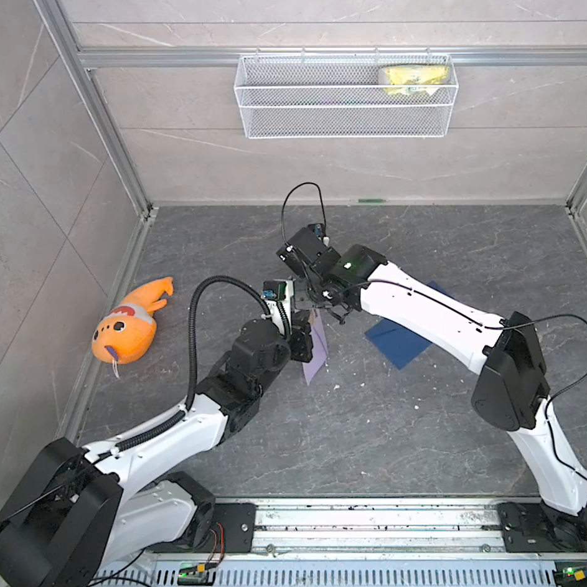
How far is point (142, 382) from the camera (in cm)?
91.9
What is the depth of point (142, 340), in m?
0.894
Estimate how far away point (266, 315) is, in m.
0.723
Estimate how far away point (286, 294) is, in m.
0.742
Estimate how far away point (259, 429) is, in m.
0.860
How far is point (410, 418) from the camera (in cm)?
87.0
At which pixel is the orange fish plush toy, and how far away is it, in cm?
(124, 335), 88.3 cm
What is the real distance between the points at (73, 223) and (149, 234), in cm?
24.3
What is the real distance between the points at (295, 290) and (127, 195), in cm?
68.5
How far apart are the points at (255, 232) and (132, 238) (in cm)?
34.9
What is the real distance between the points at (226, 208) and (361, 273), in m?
0.705
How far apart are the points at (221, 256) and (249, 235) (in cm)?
9.0
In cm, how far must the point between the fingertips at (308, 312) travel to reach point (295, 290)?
9.0
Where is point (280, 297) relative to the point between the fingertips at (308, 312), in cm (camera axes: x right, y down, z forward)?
-3.7, -4.3, -12.2
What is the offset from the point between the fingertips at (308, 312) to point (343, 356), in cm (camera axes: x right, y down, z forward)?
6.7, 10.8, 10.1
